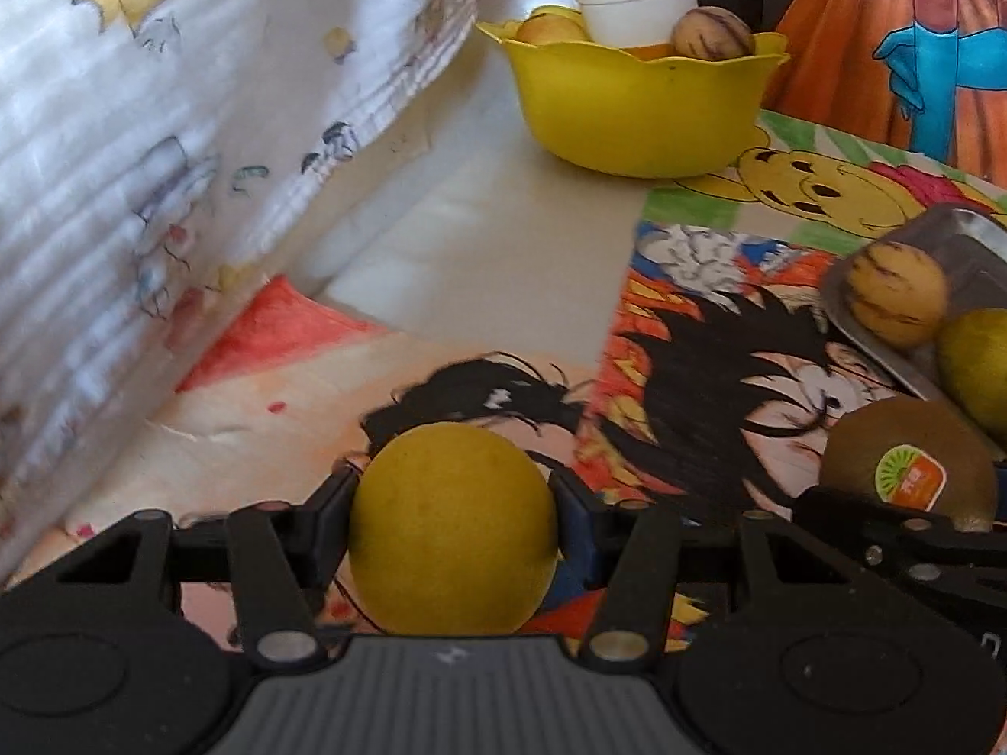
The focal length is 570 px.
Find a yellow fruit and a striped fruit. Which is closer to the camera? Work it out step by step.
Yellow fruit: pixel (454, 533), depth ≈ 11.4 cm
Striped fruit: pixel (708, 33), depth ≈ 25.9 cm
Depths: 11.4 < 25.9
Answer: yellow fruit
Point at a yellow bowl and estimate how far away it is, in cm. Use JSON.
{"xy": [607, 108], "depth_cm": 30.8}
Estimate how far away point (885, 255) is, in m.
0.201
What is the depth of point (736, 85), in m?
0.279
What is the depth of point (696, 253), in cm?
28.8
